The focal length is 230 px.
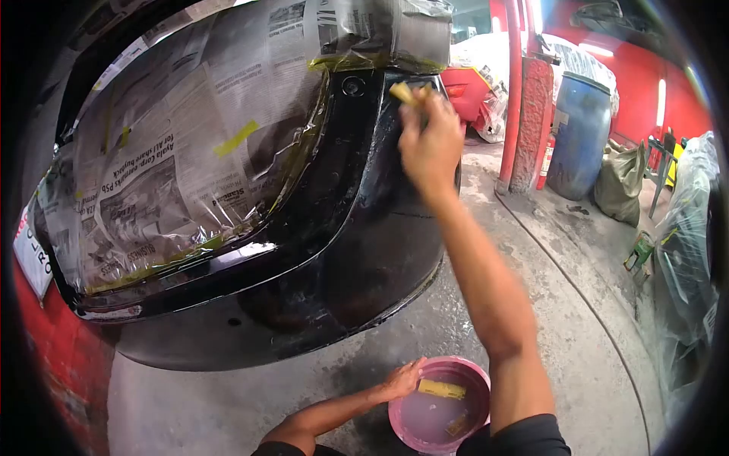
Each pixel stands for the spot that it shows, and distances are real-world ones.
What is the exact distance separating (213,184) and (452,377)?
28.35 inches

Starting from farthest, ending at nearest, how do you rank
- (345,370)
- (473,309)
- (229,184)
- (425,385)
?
(345,370) > (425,385) > (229,184) > (473,309)

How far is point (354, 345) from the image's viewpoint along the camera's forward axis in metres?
0.833

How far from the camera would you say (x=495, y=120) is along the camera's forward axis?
217.1 cm

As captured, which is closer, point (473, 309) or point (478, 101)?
point (473, 309)

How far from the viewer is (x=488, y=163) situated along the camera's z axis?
1.885 metres

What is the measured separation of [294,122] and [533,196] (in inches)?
69.40

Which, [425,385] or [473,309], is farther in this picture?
[425,385]

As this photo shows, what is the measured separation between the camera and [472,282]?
24.6 cm

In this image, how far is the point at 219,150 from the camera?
27.0cm

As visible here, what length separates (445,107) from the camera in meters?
0.247

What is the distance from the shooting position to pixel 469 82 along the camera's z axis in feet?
5.805

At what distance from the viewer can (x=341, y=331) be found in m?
0.437

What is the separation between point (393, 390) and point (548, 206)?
5.320ft

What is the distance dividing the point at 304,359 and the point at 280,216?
72.5 centimetres

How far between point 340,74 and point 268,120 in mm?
128

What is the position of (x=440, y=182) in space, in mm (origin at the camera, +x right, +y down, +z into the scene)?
(79, -57, 248)

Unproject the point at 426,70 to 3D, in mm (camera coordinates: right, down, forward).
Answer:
(86, -251, 287)

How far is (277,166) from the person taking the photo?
0.306m

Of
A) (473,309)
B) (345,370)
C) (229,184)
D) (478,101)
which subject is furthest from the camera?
(478,101)

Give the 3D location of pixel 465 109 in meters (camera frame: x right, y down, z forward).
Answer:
(0.933, -1.210, 1.899)

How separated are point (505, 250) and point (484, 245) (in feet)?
3.667

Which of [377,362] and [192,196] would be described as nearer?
[192,196]
